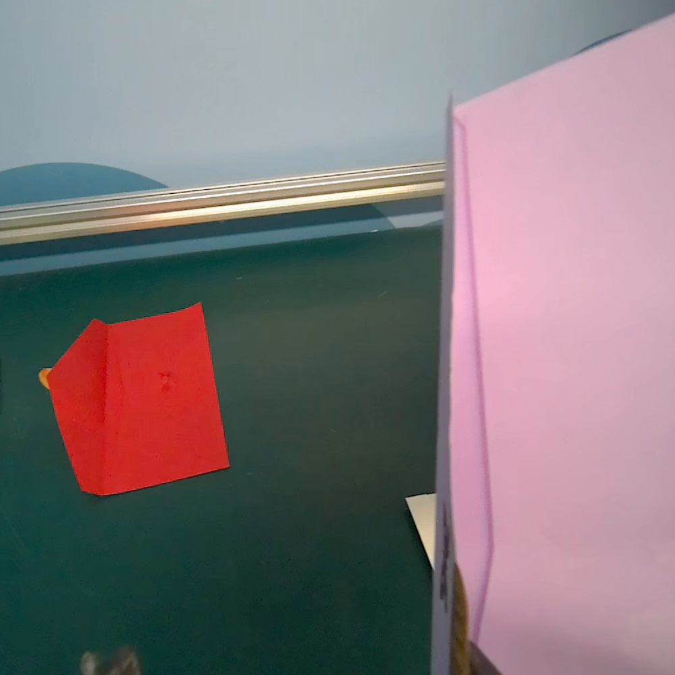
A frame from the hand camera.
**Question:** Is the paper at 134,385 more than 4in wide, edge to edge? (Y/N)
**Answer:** Y

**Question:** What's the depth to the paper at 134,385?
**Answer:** 18in

